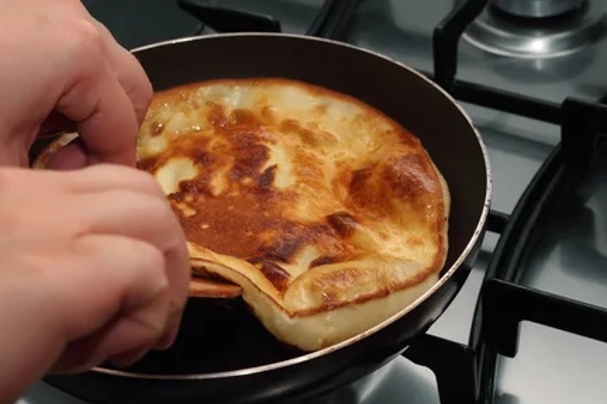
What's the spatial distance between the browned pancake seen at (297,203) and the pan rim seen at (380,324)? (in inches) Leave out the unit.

4.4

